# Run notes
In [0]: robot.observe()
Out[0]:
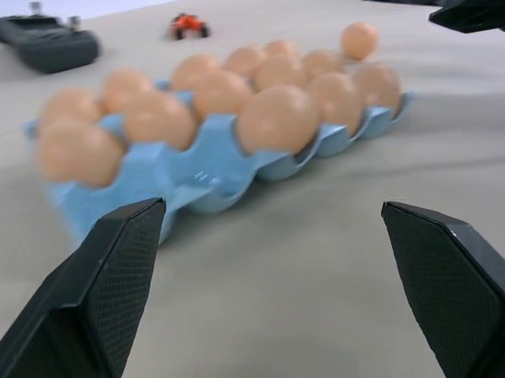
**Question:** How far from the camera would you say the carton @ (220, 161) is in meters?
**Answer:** 0.193 m.

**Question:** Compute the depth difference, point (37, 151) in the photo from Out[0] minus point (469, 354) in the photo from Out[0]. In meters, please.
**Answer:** Looks like 0.102 m.

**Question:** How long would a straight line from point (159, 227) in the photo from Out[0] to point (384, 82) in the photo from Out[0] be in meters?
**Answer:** Straight line: 0.203 m.

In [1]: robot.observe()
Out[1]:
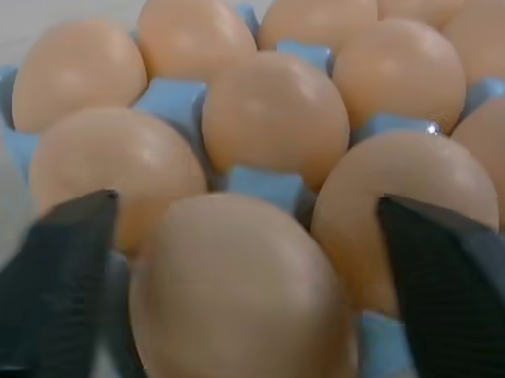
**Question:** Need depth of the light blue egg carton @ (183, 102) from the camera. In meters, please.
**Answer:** I'd estimate 0.149 m.

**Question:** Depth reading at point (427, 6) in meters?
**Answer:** The camera is 0.201 m from point (427, 6).

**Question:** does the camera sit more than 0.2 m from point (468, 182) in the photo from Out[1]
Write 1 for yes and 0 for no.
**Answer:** 0

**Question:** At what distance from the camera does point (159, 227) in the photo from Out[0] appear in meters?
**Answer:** Maybe 0.100 m.

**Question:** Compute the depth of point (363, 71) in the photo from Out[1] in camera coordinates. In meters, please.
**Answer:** It's roughly 0.159 m from the lens.

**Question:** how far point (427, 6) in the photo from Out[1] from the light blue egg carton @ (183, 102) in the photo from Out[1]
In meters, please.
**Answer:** Approximately 0.109 m.

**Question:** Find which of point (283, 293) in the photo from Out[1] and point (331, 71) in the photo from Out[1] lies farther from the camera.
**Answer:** Point (331, 71) in the photo from Out[1], by depth.

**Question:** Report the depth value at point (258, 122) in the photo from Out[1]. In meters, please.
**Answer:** That's 0.134 m.

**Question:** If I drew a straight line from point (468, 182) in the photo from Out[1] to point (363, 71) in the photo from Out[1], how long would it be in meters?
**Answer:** Around 0.050 m.

